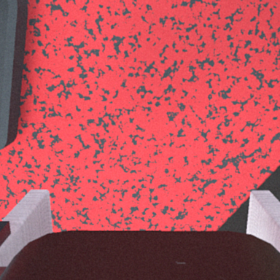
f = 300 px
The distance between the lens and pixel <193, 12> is 0.164 m.
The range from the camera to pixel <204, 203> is 0.195 m.
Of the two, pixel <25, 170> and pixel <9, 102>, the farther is pixel <25, 170>.
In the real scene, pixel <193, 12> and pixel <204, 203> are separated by 0.118 m, point to point.
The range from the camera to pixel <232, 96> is 0.176 m.
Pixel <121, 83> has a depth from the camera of 0.176 m.
